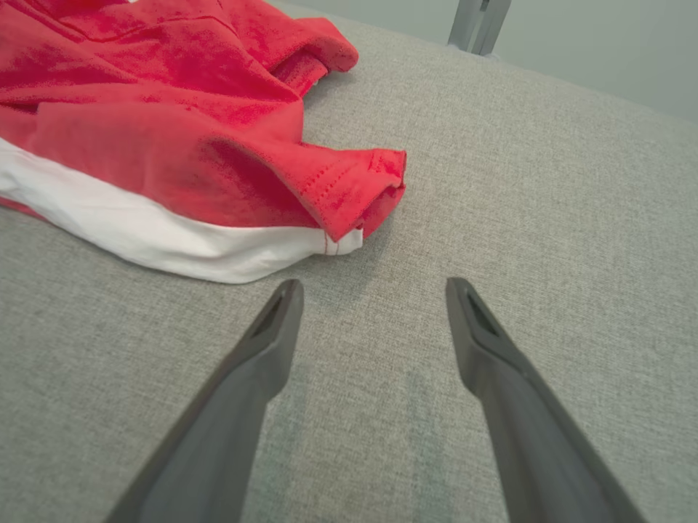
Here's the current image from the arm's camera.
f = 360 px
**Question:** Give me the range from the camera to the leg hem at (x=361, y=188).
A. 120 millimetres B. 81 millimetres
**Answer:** A. 120 millimetres

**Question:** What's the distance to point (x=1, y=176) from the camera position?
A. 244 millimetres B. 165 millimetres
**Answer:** B. 165 millimetres

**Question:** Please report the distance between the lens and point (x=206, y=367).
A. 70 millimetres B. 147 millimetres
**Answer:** B. 147 millimetres

